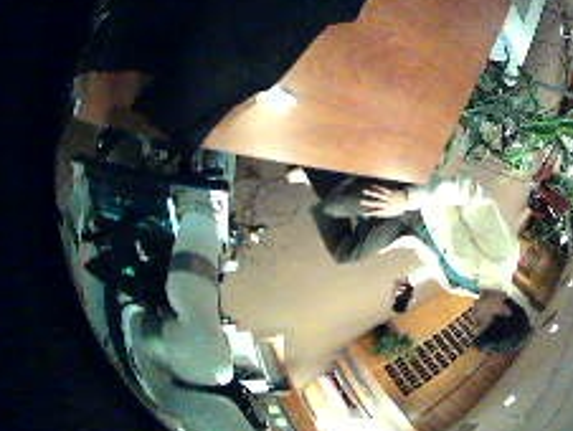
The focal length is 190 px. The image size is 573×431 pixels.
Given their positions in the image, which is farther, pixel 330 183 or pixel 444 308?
pixel 444 308

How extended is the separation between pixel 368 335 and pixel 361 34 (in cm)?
484.4

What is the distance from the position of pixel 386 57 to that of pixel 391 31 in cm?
4.6

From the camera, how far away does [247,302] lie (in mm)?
2148

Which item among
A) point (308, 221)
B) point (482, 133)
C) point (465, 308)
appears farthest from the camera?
point (465, 308)

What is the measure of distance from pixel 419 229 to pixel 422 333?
14.568 feet

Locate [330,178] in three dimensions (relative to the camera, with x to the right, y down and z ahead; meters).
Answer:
(0.153, -0.130, 0.681)

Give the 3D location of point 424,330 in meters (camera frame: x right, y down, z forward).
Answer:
(2.631, 2.875, 3.364)

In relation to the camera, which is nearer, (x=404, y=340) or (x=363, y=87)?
(x=363, y=87)

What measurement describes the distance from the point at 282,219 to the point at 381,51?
1.313 metres

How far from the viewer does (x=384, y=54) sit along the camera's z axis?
0.705 ft

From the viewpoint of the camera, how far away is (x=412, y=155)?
349 mm

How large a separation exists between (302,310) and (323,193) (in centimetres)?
217.9

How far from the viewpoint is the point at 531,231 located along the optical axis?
2553 millimetres

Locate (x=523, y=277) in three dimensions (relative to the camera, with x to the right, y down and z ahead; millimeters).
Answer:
(5854, 2418, 2450)

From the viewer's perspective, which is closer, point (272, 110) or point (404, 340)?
point (272, 110)

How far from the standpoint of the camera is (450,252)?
54.2 centimetres

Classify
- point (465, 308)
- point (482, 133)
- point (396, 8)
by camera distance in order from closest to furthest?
point (396, 8) → point (482, 133) → point (465, 308)

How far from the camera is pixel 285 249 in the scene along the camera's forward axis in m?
1.690

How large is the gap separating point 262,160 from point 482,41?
46.10 inches

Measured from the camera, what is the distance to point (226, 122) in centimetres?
29.6

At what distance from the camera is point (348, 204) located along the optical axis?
24.95 inches

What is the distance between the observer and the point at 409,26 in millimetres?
173
